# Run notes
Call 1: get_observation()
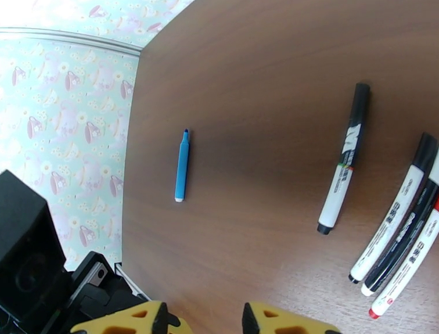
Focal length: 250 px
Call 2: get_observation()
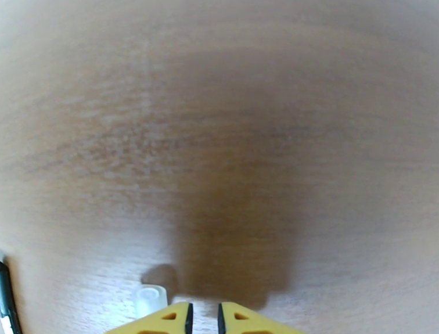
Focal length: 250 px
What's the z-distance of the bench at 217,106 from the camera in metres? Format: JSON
{"estimate_m": 0.093}
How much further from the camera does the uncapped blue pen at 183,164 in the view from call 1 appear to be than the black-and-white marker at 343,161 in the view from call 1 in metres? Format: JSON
{"estimate_m": 0.209}
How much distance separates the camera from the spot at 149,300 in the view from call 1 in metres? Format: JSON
{"estimate_m": 0.493}
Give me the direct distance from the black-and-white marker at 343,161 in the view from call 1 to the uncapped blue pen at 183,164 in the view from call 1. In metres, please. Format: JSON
{"estimate_m": 0.268}
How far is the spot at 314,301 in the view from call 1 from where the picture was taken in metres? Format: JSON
{"estimate_m": 0.209}
